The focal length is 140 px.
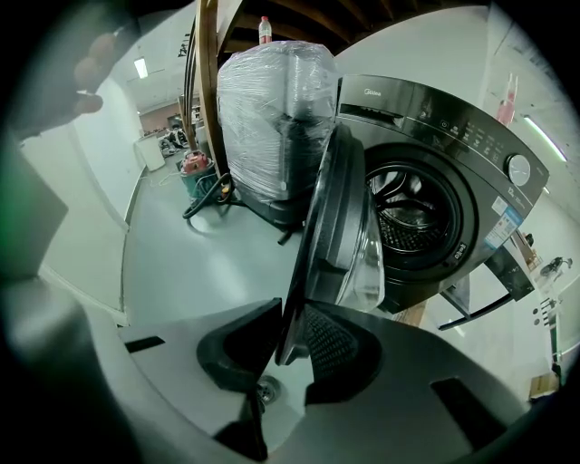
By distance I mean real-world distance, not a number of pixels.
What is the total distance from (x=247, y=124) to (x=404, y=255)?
0.97m

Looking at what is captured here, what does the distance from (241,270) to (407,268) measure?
2.727 feet

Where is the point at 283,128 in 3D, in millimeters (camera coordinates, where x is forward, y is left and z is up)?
(553, 46, 499)

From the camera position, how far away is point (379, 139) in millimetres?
285

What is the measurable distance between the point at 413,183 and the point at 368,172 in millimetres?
487

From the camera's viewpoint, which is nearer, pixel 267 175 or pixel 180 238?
pixel 267 175

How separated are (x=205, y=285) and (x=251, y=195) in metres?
0.68

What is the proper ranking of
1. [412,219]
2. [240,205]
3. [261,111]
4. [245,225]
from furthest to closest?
1. [240,205]
2. [245,225]
3. [412,219]
4. [261,111]

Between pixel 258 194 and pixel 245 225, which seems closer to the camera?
pixel 258 194

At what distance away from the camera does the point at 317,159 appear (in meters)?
0.78

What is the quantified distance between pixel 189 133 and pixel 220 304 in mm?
3326

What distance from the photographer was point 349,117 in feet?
1.02

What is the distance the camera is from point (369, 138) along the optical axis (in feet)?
1.00

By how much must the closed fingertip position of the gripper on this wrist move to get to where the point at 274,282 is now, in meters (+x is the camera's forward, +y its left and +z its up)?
(0.636, 0.098, -0.219)

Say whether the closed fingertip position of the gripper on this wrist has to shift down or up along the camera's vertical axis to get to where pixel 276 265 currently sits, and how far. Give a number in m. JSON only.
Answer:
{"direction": "down", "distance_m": 0.140}

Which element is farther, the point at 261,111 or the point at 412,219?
the point at 412,219

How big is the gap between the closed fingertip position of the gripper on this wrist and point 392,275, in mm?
572

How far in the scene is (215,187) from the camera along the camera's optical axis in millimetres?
903

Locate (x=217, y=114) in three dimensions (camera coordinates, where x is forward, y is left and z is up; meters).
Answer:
(0.785, 0.582, 0.927)

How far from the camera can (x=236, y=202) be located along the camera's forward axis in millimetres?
1184

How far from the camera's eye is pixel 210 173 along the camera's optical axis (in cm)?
104.5

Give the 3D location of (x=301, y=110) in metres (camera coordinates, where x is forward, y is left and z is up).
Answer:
(0.515, -0.040, 0.583)

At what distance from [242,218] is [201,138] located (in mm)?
1189

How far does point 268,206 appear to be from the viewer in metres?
0.90

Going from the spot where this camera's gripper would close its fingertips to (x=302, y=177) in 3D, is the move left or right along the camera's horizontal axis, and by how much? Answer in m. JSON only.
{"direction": "right", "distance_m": 0.063}

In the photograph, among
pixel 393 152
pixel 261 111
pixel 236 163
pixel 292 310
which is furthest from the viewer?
pixel 236 163

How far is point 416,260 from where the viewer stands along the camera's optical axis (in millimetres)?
401
